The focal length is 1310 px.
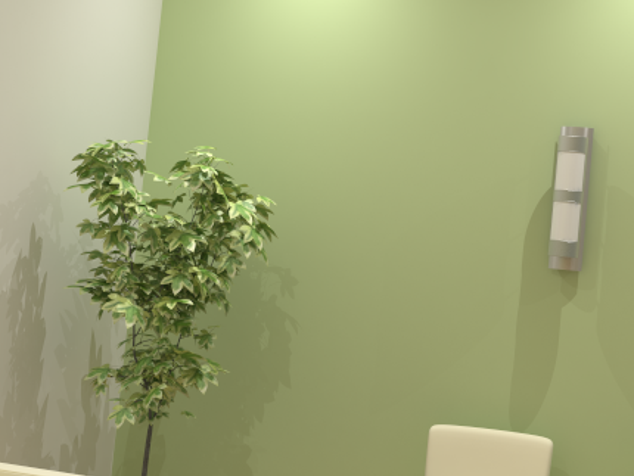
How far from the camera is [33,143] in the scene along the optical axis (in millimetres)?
5029

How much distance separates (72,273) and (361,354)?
124 centimetres

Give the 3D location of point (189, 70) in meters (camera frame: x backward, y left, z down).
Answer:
(-5.85, 0.57, -0.75)

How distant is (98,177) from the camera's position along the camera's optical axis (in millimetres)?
4950

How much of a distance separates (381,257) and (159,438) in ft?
4.20

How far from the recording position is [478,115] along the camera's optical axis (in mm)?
5408

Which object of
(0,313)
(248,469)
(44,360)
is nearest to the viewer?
(0,313)

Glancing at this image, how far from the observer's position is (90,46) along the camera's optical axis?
5.36 meters

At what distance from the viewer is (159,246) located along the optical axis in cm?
507

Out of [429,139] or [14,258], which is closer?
[14,258]

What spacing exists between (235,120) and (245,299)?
792 mm

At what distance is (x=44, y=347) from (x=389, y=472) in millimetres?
1496

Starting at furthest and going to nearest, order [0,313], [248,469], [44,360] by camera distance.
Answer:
[248,469] > [44,360] > [0,313]

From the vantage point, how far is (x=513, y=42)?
5374 millimetres

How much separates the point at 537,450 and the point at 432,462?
0.41 m

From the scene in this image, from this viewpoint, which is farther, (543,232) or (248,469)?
(248,469)

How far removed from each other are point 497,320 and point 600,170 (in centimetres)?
74

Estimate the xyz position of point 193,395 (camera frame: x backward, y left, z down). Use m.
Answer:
(-5.76, 0.53, 0.69)

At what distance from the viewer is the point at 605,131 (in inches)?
206

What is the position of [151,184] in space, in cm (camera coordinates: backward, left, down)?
(-589, 74, -24)

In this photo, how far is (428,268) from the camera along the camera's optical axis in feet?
17.9

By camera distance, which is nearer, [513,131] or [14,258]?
[14,258]

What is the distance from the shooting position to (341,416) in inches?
218
